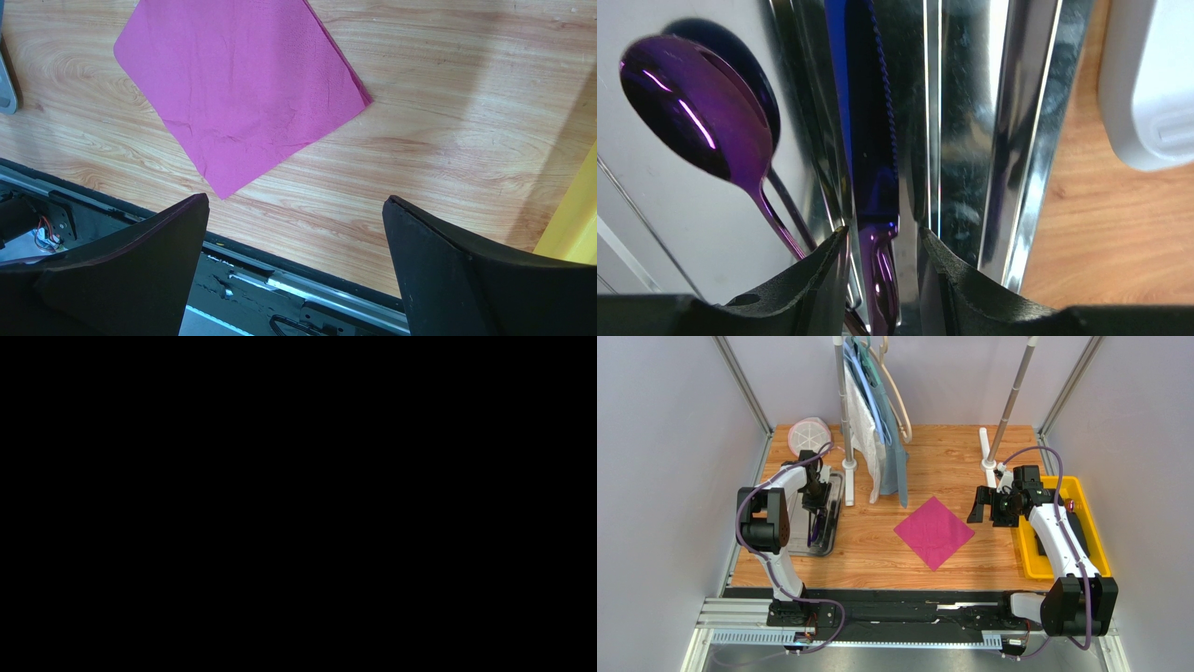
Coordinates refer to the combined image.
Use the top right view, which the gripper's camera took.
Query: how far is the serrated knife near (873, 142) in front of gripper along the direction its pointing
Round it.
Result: 0.02 metres forward.
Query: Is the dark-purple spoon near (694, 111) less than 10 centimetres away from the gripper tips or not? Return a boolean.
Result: true
